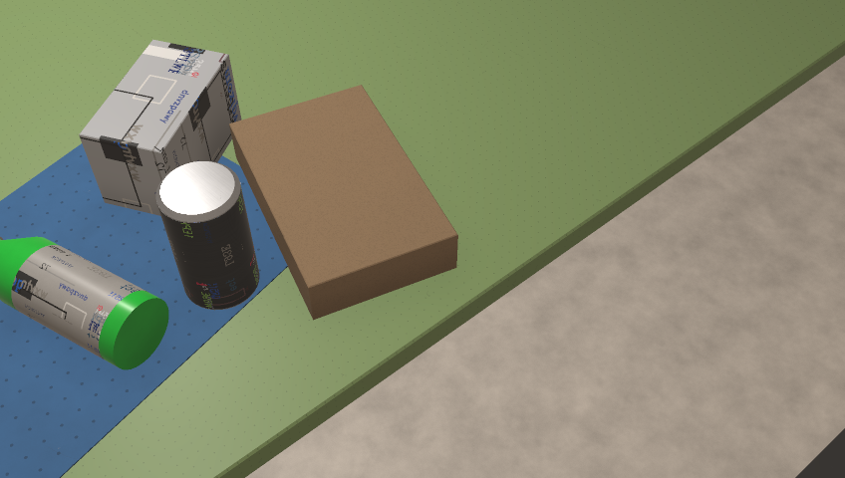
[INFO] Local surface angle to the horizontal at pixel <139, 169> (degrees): 90
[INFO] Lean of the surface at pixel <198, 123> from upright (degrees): 0
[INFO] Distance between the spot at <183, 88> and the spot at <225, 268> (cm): 19.7
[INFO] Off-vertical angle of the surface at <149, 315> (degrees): 0
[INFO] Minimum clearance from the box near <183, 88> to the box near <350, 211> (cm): 1.4
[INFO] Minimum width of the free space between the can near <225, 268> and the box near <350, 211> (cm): 2.5
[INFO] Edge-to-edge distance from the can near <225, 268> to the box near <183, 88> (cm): 5.4
